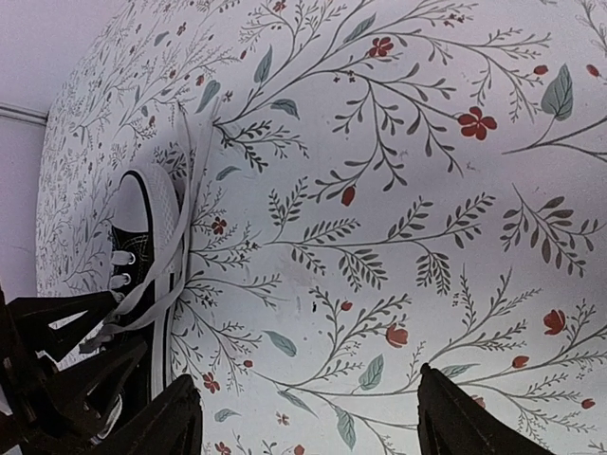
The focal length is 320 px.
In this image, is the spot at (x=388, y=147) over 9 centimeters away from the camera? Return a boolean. true
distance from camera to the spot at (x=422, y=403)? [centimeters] 9.1
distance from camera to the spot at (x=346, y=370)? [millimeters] 168
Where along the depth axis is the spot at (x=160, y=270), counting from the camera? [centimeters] 21.7
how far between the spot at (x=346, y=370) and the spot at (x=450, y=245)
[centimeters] 8.8
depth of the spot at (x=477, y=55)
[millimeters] 140
